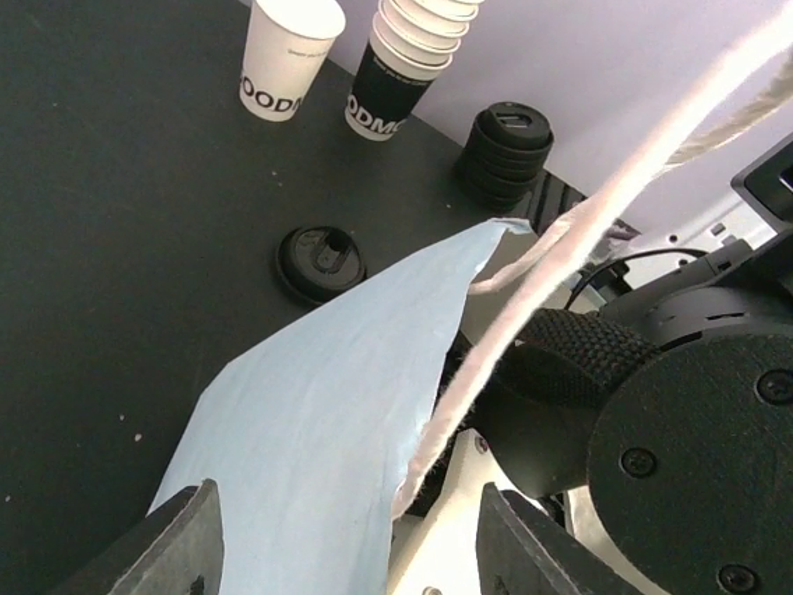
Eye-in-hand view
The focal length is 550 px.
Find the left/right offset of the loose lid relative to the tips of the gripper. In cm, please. 3.1 left
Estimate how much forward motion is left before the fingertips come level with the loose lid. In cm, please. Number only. 38.6
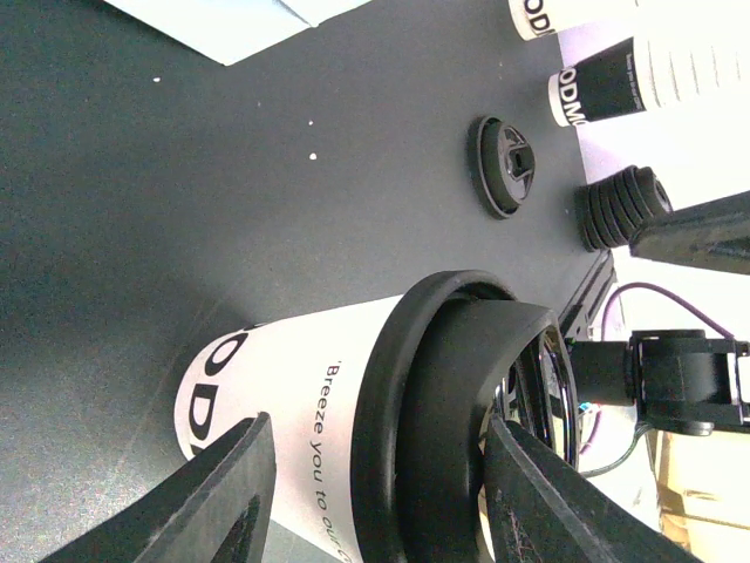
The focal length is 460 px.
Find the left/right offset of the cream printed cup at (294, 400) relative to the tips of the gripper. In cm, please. 2.0 left
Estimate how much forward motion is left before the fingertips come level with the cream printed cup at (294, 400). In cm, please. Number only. 1.5
